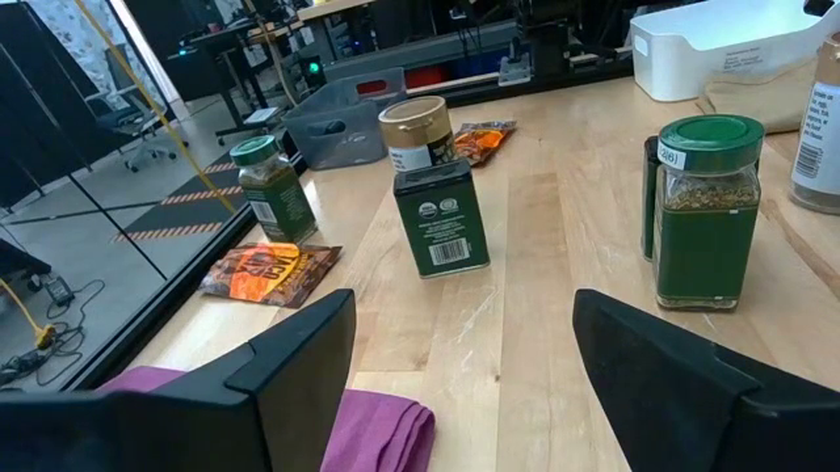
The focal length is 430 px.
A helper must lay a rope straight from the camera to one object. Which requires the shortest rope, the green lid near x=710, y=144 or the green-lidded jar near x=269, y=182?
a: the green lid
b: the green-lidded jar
a

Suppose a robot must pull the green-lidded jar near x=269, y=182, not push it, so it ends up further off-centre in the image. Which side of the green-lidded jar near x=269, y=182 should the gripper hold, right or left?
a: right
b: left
b

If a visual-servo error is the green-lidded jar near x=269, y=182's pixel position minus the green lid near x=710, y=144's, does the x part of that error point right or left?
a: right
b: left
b

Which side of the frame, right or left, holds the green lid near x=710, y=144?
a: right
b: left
a

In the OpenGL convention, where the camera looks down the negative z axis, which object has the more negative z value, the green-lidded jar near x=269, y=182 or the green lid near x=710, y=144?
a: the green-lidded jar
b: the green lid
a

